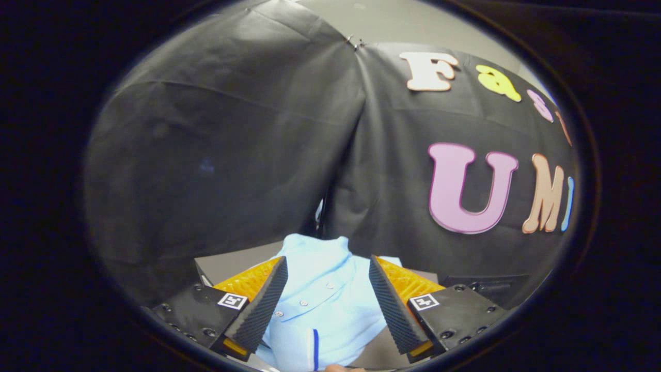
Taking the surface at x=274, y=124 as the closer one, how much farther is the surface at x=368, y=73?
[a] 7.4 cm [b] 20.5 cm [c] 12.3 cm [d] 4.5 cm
[b]
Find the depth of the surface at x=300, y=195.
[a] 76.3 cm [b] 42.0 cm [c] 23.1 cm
[b]
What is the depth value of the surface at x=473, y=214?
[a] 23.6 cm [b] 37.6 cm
[b]
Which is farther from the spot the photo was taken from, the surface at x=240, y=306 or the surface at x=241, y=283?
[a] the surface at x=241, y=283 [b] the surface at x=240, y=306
[a]
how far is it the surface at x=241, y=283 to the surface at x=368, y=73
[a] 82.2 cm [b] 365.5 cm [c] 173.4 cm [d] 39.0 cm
[a]
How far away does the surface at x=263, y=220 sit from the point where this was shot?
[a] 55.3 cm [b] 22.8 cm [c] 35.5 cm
[c]
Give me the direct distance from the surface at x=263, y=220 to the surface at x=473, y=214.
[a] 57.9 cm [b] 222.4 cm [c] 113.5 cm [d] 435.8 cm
[a]
